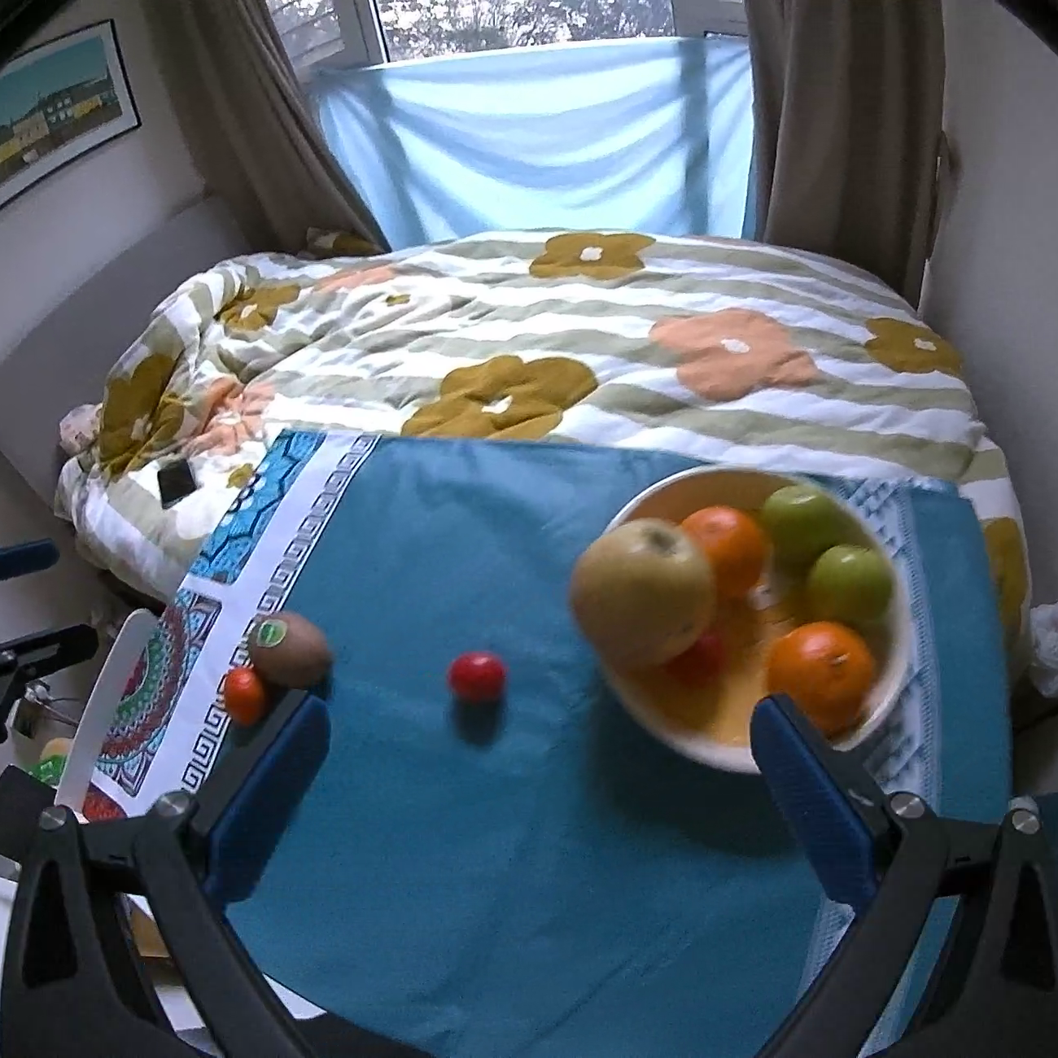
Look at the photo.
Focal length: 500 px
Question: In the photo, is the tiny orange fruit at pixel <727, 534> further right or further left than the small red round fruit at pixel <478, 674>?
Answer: right

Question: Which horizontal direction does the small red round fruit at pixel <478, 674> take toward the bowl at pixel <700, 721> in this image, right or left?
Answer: right

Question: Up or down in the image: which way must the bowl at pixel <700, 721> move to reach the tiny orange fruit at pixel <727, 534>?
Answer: up

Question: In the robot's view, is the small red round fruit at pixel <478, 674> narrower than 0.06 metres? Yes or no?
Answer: yes

